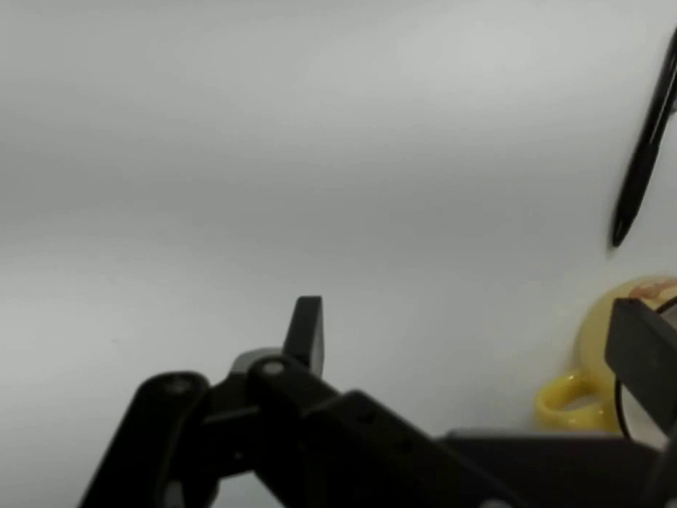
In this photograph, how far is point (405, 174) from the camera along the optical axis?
32.0 cm

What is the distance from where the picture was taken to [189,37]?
1.112ft

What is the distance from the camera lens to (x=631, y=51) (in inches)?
11.52

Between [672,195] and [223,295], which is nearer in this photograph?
[672,195]

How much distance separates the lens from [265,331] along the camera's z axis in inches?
13.53

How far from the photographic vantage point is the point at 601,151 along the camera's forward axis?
299 millimetres

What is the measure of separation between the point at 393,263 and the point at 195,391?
22.8 cm

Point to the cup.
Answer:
[595, 342]

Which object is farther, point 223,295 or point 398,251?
point 223,295

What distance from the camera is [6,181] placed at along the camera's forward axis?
0.369 meters

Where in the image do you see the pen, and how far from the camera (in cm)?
(649, 140), 29.0 cm

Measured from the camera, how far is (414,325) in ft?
1.070

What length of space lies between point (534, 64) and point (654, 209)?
109 millimetres

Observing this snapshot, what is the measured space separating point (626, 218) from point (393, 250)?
0.135m

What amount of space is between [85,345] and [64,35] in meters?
0.202

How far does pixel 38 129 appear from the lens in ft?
1.187

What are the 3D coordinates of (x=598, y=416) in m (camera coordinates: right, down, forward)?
(0.123, 0.077, 0.244)

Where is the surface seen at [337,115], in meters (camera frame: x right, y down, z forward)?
(-0.001, -0.085, 0.325)

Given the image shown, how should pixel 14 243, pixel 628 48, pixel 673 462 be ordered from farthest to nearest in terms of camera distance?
1. pixel 14 243
2. pixel 628 48
3. pixel 673 462
